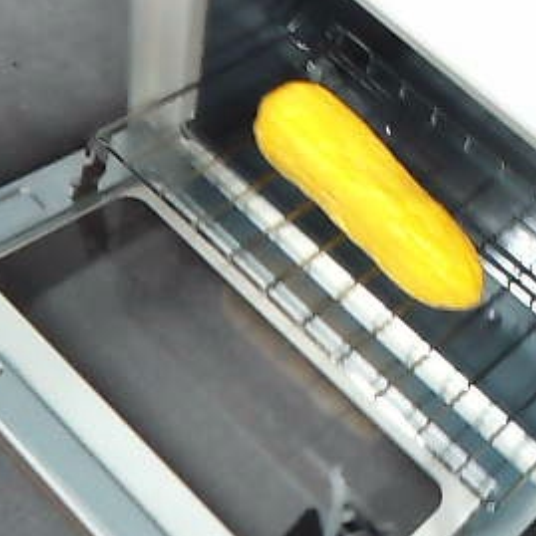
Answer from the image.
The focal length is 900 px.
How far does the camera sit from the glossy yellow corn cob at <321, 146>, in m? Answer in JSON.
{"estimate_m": 0.390}
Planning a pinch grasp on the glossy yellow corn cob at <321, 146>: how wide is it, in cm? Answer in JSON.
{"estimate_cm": 3.9}
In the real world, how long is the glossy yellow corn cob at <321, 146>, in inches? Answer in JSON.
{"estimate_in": 5.2}
